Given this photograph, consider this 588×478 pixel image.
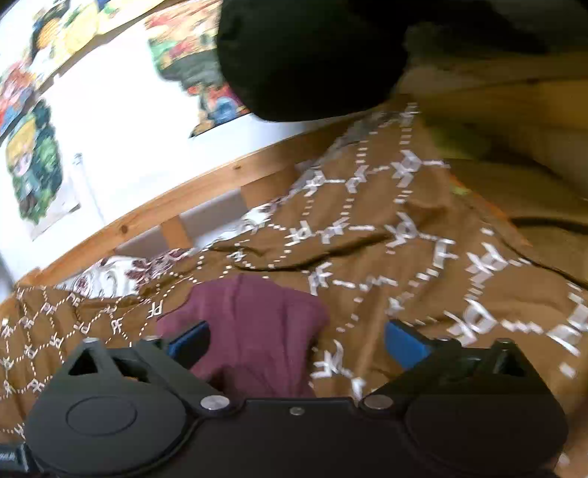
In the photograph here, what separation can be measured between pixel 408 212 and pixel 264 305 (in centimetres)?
17.0

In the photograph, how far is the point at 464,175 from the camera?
0.24 metres

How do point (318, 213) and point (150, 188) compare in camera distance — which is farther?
point (150, 188)

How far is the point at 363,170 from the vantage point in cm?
31.2

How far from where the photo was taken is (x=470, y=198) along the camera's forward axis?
0.22m

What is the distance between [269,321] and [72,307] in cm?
44.2

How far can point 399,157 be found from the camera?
262 millimetres

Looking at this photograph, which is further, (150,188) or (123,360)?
(150,188)

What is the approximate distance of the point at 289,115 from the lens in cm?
32.8

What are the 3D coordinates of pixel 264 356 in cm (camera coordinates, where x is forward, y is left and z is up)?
(23.4, 2.7, -10.4)

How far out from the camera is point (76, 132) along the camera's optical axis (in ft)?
1.67

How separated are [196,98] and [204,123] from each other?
6.3 centimetres

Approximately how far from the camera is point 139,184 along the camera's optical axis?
0.58m

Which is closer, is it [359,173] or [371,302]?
[371,302]

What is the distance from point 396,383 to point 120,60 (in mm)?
773

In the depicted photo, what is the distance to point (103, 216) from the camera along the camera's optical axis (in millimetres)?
584

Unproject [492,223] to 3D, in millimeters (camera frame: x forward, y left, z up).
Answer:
(190, -166, 15)

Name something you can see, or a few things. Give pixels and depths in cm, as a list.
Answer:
- white wall [105, 128]: 52.4 cm
- wooden bed rail [164, 206]: 53.3 cm
